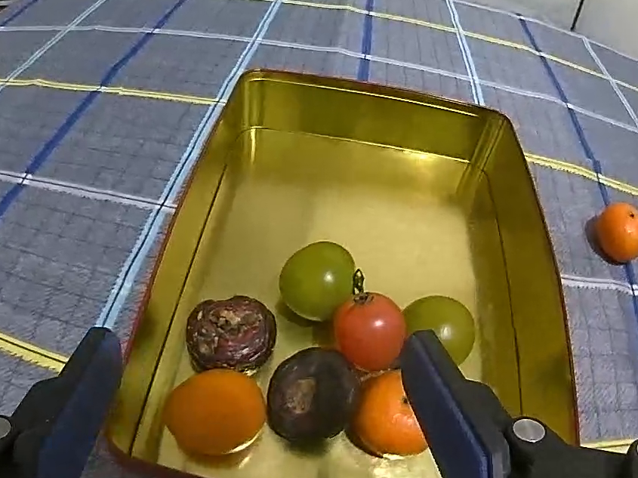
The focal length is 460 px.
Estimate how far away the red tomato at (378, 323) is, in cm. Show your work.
Physical size ≈ 3.1 cm
Endpoints: (345, 357), (397, 305)
Size in the image = √((397 − 345)² + (357 − 305)²) = 74 px
Depth = focal length × physical size / size in the image = 460 × 3.1 / 74 = 19.3 cm
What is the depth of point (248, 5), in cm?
47.6
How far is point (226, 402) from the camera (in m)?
0.164
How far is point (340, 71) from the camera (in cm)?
38.3
